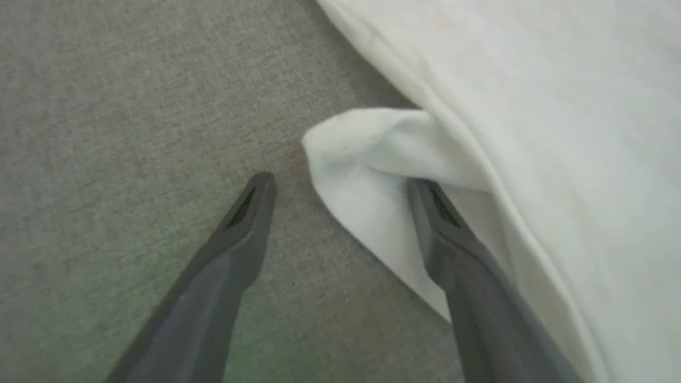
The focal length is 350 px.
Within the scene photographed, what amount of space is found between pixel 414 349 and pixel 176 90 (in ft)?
0.335

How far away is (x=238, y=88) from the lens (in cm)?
10.2

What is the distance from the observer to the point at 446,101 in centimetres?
10.4

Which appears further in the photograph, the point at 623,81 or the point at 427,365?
the point at 623,81

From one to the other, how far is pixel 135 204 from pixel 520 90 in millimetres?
124

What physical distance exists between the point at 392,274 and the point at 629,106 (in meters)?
0.102

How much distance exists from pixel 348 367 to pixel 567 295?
0.211 ft

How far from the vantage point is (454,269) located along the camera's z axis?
0.268 feet

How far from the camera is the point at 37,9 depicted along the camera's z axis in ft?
0.330

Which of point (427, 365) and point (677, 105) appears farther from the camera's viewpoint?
point (677, 105)

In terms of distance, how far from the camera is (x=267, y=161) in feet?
0.328

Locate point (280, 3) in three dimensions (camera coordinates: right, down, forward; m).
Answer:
(-0.020, -0.063, 0.109)

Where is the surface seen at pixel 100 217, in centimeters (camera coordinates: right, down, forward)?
(-6.7, 0.7, 9.3)

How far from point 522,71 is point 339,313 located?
0.098m

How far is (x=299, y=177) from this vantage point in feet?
0.331

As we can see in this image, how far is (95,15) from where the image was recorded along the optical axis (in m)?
0.102

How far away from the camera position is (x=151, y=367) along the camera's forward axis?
5.9 cm

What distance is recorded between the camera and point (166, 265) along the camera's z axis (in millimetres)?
93

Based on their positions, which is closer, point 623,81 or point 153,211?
point 153,211

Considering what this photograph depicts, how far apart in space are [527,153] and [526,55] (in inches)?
1.47

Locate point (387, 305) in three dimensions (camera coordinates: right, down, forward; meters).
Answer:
(0.013, 0.032, 0.100)
